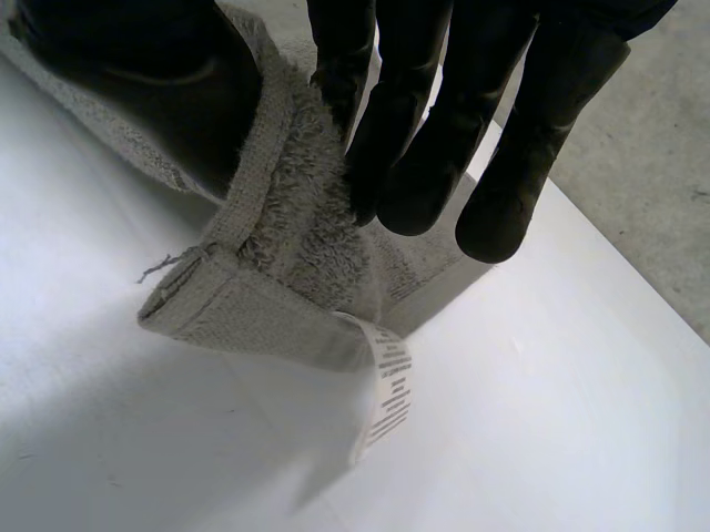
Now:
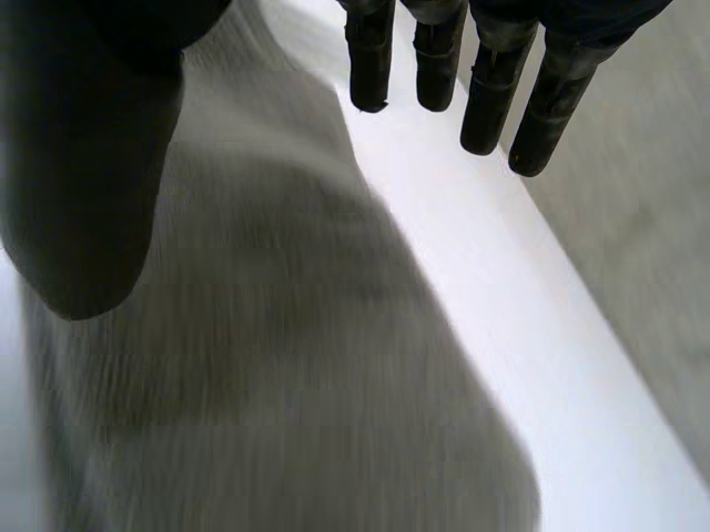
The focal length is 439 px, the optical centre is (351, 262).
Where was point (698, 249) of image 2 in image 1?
out of view
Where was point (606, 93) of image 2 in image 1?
out of view
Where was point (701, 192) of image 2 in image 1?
out of view
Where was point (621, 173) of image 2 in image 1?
out of view
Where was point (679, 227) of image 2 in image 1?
out of view
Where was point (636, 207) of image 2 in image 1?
out of view
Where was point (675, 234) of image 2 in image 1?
out of view
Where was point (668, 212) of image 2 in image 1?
out of view
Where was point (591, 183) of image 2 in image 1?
out of view
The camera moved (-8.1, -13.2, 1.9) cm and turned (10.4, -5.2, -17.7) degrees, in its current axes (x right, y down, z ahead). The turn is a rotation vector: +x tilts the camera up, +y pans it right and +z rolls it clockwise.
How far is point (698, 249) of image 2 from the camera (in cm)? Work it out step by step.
Same point in image 1: out of view, so can't triangulate
Depth: about 54.0 cm
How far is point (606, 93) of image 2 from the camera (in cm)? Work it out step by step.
Same point in image 1: out of view, so can't triangulate
Depth: about 61.9 cm
